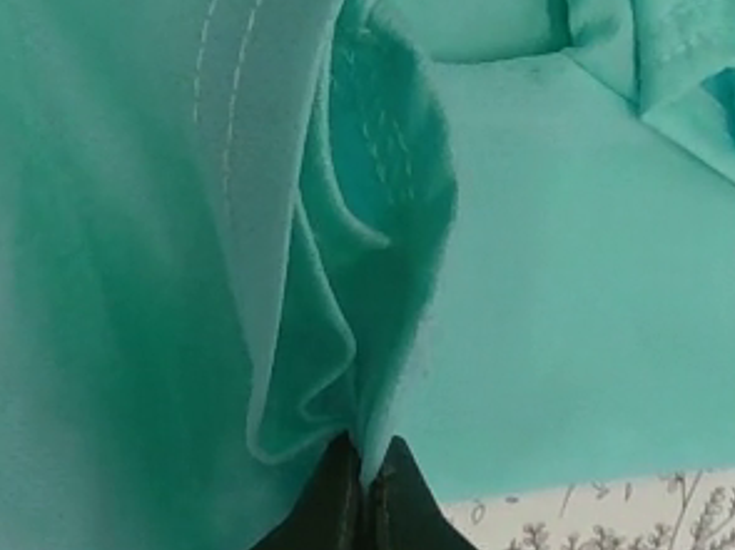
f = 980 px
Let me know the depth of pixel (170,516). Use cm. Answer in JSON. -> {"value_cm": 18.6}
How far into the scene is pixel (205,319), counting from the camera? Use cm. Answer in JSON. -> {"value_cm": 17.8}
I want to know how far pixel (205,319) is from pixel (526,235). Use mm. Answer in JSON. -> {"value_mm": 81}
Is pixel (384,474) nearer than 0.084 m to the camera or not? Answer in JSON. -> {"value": false}
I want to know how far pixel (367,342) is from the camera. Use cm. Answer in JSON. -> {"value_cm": 14.4}
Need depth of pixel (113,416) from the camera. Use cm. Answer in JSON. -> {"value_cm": 18.3}
